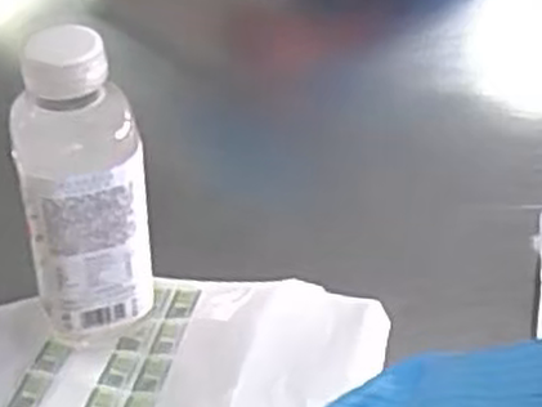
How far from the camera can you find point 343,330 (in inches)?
21.57

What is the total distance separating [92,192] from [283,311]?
136mm

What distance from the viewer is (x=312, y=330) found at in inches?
21.45

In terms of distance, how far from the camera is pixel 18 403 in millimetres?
520

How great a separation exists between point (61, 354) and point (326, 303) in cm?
15.4

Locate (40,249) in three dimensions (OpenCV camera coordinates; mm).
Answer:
(-121, 24, 508)

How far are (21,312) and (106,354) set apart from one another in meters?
0.062

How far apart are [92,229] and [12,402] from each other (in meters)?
0.105

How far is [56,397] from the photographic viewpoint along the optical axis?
20.66 inches

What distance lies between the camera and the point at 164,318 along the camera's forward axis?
569 millimetres

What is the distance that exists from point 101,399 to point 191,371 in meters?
0.050

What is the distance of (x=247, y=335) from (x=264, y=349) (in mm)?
13

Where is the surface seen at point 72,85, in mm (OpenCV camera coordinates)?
(-95, -56, 459)

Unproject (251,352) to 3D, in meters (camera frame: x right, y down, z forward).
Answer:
(-0.011, 0.081, 0.531)

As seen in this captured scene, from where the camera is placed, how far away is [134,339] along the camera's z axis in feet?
1.847

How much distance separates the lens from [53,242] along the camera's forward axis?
0.500 m

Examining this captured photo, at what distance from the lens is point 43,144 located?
48.3cm

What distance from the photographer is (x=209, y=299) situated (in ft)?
1.872
